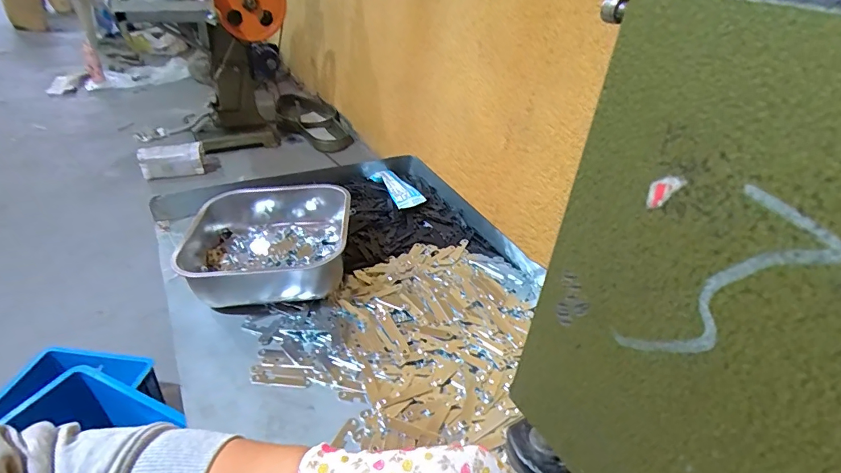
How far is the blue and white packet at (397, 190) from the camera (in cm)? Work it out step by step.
Endpoints: (380, 171), (415, 206)
Real span ≈ 7.7 cm
Apparent span = sqrt((415 - 380)^2 + (206 - 171)^2) = 49 px
Focal length ≈ 450 px
Distance from the camera = focal length * real span / apparent span = 450 * 7.7 / 49 = 70.7 cm
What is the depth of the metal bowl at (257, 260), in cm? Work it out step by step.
Endpoints: (171, 257), (346, 242)
Real span ≈ 20.8 cm
Apparent span = sqrt((346 - 171)^2 + (257 - 242)^2) = 176 px
Distance from the camera = focal length * real span / apparent span = 450 * 20.8 / 176 = 53.2 cm
